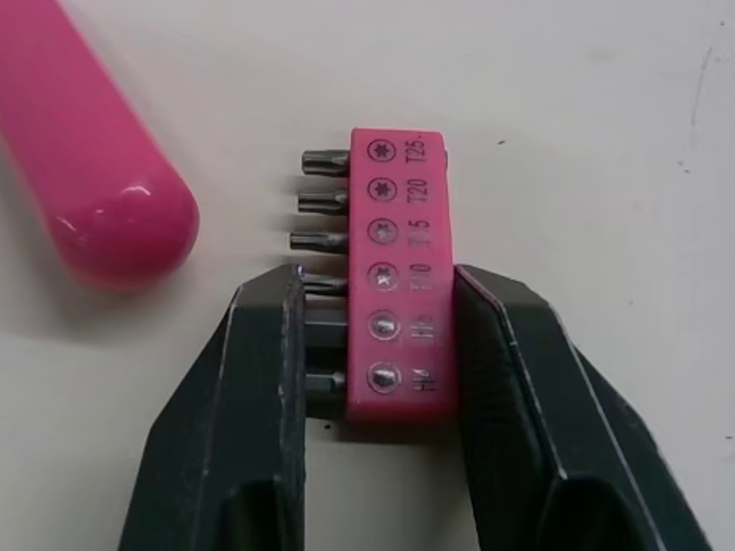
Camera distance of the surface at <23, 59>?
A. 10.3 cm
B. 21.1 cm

A

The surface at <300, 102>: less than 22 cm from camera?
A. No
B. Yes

B

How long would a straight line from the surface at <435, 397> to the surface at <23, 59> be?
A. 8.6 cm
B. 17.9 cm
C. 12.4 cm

A

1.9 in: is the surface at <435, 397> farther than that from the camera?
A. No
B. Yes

B

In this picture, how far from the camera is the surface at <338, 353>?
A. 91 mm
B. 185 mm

A

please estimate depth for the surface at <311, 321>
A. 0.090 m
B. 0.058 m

A

